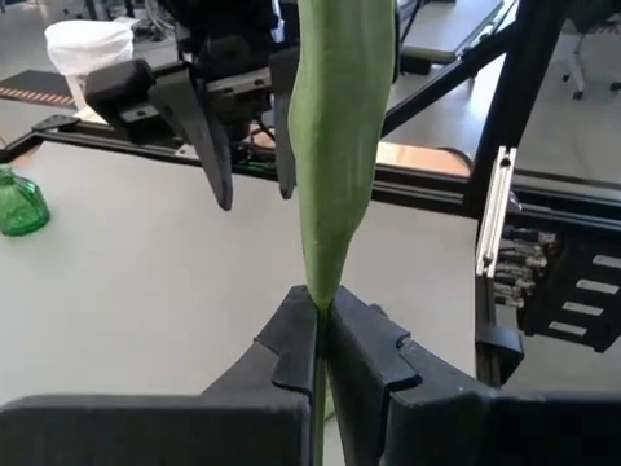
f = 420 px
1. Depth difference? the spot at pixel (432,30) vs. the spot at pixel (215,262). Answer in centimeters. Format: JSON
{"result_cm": 58.7}
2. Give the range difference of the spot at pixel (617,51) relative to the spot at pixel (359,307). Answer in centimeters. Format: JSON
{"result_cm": 402.9}
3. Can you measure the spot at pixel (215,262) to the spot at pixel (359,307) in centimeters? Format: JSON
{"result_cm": 42.9}
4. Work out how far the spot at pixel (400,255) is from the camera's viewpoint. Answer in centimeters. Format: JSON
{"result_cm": 52.3}
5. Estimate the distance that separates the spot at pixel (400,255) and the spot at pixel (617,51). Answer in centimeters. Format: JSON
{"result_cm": 482.2}
